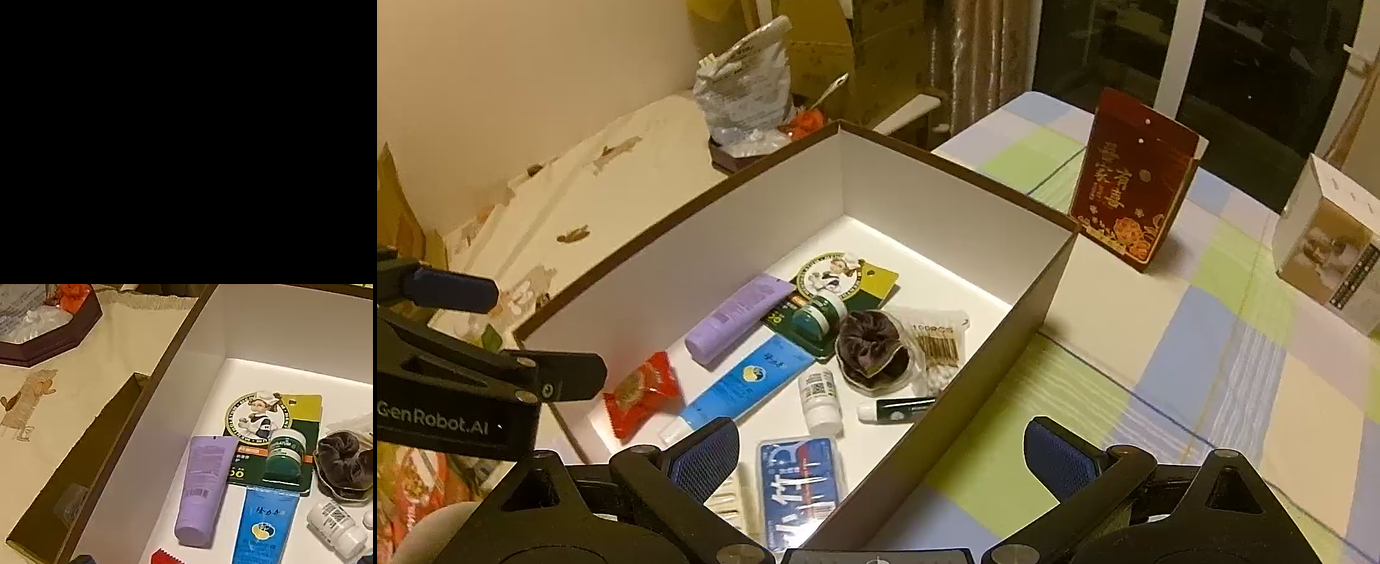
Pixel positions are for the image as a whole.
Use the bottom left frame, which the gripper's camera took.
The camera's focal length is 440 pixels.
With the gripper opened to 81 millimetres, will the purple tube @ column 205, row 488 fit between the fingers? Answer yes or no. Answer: Yes
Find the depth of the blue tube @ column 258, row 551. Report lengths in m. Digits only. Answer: 0.334
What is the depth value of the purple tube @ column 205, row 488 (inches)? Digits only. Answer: 14.2
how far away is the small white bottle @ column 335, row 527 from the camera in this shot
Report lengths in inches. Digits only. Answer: 13.2
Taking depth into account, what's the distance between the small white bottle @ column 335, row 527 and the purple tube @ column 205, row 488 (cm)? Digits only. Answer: 11.0
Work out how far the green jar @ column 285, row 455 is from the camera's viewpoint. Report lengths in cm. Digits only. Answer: 37.0
